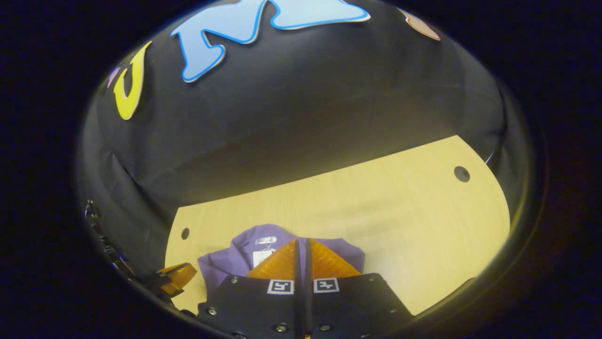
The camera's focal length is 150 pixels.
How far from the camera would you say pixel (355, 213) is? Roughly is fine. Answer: Depth: 28 centimeters.
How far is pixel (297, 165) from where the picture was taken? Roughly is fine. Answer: The camera is 36 centimeters from pixel (297, 165).
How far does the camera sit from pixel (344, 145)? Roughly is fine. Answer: Its depth is about 32 centimeters.
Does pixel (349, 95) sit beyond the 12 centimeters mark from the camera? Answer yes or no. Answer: Yes
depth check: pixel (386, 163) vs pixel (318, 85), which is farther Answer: Probably pixel (386, 163).
